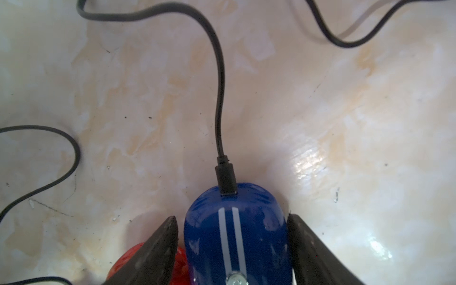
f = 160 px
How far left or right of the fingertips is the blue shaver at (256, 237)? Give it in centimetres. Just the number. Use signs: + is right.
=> 1.3
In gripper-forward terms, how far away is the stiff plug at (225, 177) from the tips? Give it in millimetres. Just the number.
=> 6
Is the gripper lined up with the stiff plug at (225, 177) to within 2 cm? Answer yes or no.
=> No.
